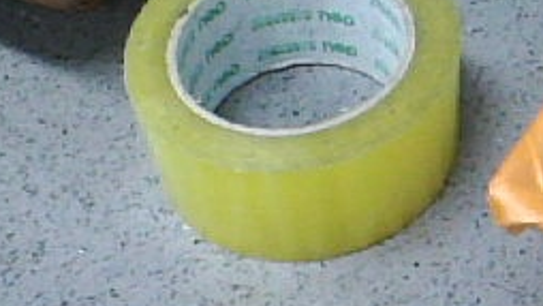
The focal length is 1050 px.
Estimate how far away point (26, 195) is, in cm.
38.3
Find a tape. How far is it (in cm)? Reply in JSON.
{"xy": [278, 1], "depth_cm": 38.0}
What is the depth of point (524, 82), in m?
0.389
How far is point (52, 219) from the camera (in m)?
0.376
